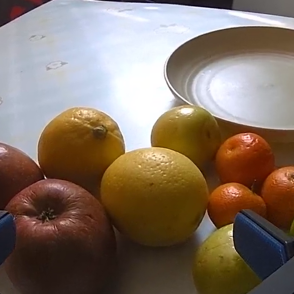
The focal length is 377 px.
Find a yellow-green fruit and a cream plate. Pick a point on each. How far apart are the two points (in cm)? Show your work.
Yellow-green fruit: pixel (184, 130), depth ≈ 24.1 cm
Cream plate: pixel (270, 89), depth ≈ 32.8 cm
Difference across the image ≈ 10.2 cm
Depth difference = 32.8 - 24.1 = 8.7 cm
Total distance = √(difference across the image² + depth difference²) = √(10.2² + 8.7²) = 13.4 cm
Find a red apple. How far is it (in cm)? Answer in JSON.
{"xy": [61, 242], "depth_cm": 16.0}
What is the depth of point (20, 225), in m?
0.166
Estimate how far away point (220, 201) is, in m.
0.199
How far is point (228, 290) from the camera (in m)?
0.152
